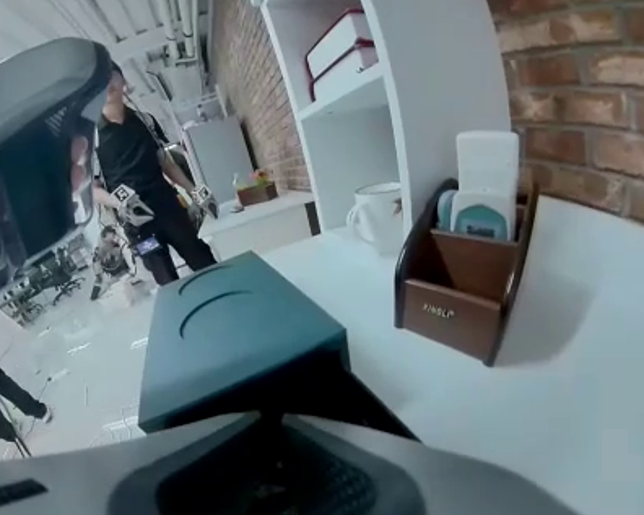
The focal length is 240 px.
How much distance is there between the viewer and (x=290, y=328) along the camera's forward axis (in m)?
0.171

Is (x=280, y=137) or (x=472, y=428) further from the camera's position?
(x=280, y=137)

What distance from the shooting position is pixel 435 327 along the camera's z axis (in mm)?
218

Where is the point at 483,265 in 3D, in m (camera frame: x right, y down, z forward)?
(0.146, 0.003, 0.210)

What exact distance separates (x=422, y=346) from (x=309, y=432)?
173mm

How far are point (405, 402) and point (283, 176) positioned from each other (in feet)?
5.973

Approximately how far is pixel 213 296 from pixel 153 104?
3.998m

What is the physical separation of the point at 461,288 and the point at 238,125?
2.555 m

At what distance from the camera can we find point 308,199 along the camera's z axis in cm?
124.4

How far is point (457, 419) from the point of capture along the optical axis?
0.151m

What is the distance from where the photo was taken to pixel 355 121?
0.496 meters

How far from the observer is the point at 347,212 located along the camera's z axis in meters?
0.560

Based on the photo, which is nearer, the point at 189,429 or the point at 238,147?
the point at 189,429

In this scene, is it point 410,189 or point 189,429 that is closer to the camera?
point 189,429

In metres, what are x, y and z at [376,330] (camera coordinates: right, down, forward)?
(0.059, 0.076, 0.255)

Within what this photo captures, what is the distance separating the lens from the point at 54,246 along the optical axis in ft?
0.325

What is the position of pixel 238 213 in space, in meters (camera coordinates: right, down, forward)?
(-0.459, -0.255, 1.323)

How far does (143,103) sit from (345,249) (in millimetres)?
3970

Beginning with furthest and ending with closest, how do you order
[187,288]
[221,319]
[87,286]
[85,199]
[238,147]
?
[87,286] > [238,147] > [187,288] > [221,319] > [85,199]

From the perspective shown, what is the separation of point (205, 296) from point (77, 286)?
15.557ft

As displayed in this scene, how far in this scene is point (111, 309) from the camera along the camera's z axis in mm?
2223

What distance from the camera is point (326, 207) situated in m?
0.540

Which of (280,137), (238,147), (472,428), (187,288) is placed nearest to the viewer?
(472,428)
